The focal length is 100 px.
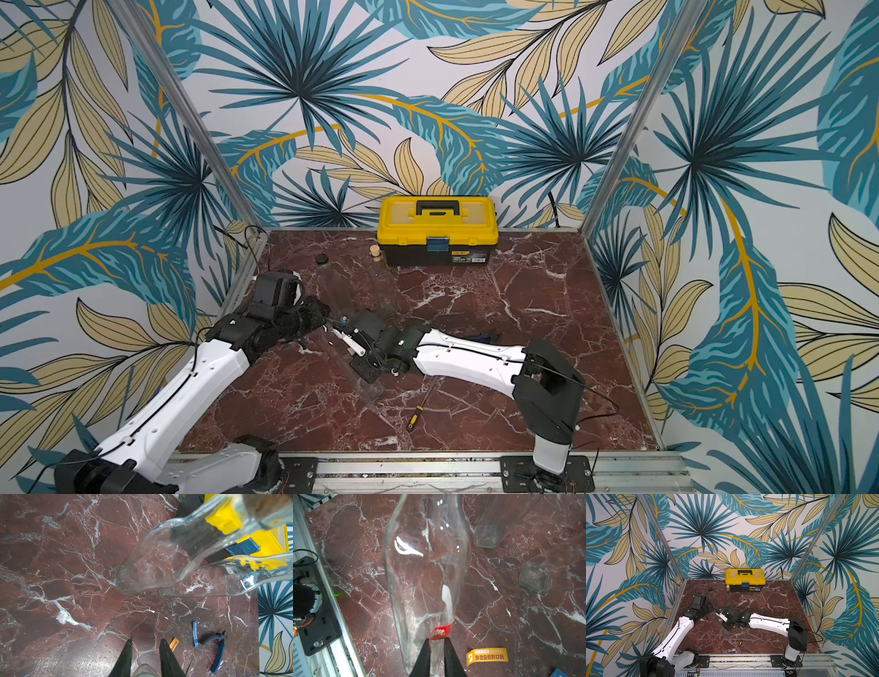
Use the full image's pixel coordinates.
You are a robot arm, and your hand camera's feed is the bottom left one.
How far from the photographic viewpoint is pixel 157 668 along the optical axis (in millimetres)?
62

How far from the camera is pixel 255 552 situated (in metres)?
0.294

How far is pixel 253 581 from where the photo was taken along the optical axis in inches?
5.19

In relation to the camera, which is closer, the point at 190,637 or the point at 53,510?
the point at 53,510

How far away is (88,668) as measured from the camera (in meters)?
0.211

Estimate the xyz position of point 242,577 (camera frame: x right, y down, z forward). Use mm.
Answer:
(127, -10, 136)

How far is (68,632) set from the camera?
8.01 inches

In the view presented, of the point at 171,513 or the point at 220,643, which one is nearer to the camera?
the point at 171,513

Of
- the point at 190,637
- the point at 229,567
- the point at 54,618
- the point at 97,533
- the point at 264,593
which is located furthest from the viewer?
the point at 264,593

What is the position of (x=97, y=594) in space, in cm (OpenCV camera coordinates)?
(-11.1, 2.0, 23.3)

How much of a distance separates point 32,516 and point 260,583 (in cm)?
39.2

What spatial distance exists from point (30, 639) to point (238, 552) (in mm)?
534

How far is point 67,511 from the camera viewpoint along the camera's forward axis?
0.224 m

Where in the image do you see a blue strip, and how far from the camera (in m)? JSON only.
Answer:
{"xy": [195, 635], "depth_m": 0.354}

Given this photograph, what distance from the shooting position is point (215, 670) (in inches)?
14.08

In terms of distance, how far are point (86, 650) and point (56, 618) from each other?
0.273 ft

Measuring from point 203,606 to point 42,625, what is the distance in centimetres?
45.8

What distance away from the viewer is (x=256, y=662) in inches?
20.69
